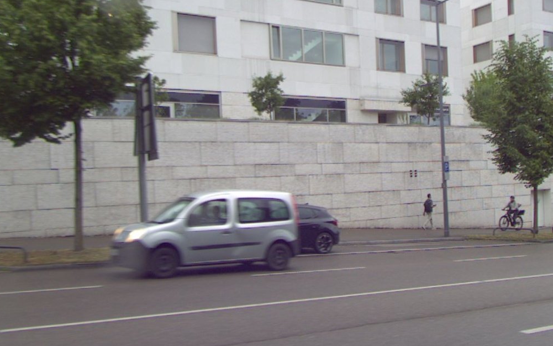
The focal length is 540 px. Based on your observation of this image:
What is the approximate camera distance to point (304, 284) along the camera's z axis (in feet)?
31.7

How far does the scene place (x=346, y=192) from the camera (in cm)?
2622

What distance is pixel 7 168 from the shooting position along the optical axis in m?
18.9

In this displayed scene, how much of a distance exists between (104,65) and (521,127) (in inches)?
663

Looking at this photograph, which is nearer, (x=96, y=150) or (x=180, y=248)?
(x=180, y=248)

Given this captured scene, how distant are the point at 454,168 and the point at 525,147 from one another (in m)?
6.99

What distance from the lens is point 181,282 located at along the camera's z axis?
394 inches

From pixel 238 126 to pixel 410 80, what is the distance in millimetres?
16065

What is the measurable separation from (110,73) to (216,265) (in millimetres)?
4881

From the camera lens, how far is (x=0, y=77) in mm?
11731

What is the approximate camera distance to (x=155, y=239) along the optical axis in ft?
36.2

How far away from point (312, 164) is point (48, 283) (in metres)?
16.6

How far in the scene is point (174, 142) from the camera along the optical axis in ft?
72.0

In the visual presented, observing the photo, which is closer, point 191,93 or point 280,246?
point 280,246

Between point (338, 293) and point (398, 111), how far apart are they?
21545mm

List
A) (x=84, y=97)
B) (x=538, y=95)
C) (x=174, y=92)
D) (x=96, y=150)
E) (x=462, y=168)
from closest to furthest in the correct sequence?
(x=84, y=97), (x=96, y=150), (x=538, y=95), (x=174, y=92), (x=462, y=168)

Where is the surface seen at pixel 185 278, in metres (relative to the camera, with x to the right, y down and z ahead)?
(-1.74, 1.94, 10.31)

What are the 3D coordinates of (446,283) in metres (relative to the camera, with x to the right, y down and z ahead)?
(3.04, 1.91, 9.64)

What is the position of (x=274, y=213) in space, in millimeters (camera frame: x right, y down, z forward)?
(-40, 898, 12546)

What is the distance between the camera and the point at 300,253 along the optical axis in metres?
12.7

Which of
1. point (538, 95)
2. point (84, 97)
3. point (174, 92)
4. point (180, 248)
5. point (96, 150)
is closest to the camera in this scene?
point (180, 248)

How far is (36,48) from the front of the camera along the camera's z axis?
40.2 feet

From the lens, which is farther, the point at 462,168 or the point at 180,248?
the point at 462,168
